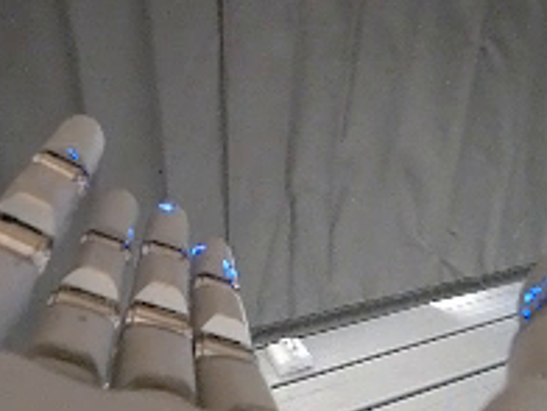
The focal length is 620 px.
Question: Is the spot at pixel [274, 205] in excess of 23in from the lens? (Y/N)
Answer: Y

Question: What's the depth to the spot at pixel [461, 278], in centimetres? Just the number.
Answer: 104.8

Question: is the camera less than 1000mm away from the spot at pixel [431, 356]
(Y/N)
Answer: N

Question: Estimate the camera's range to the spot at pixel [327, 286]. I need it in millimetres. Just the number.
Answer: 936

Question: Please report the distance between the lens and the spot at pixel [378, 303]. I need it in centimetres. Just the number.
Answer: 98.7

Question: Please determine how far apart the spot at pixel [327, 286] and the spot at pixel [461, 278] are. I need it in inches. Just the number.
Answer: 10.2

